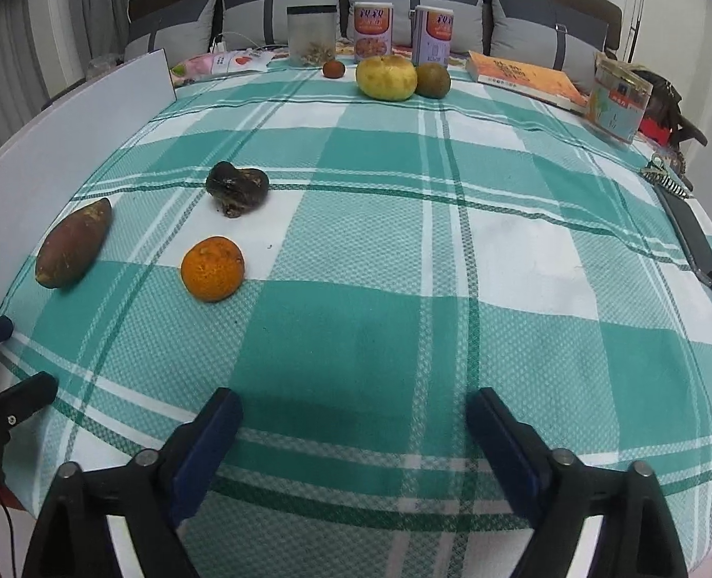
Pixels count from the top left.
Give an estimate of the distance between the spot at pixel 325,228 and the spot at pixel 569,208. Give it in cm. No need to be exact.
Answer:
18 cm
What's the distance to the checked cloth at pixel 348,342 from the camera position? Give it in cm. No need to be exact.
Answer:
13 cm
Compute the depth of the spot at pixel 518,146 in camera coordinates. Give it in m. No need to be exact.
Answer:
0.25 m
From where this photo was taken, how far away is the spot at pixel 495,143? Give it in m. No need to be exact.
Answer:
0.25 m
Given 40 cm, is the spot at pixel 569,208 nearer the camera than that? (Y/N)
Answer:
Y
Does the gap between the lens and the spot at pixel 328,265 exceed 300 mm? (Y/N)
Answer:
N
